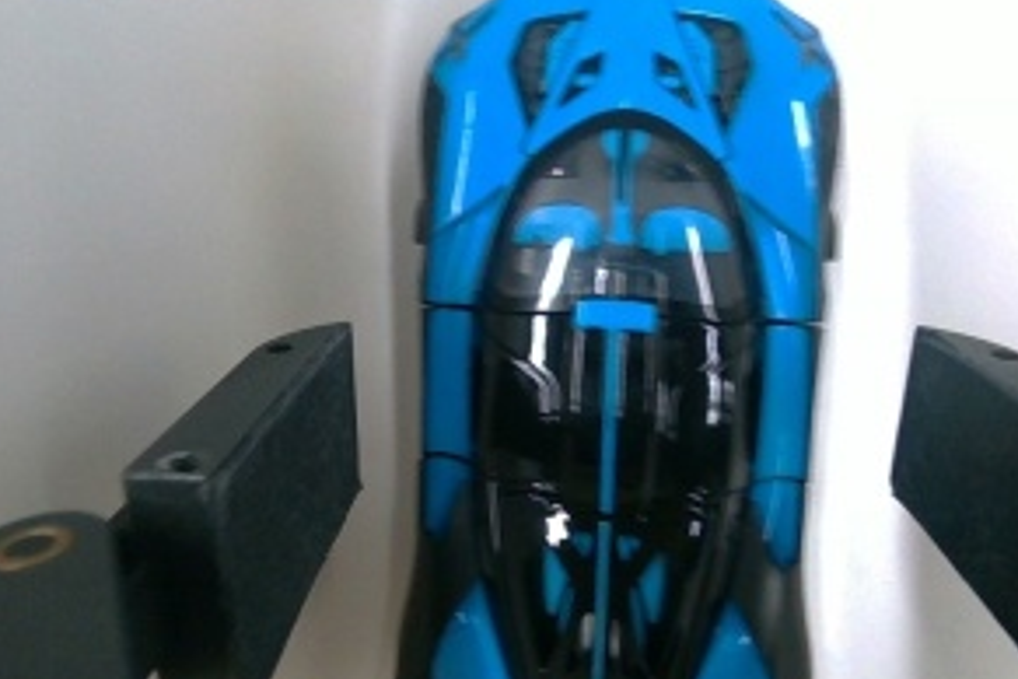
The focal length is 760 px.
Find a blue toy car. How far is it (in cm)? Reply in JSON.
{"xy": [631, 106], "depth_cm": 9.6}
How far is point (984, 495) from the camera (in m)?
0.079
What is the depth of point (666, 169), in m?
0.095
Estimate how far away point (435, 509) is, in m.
0.100
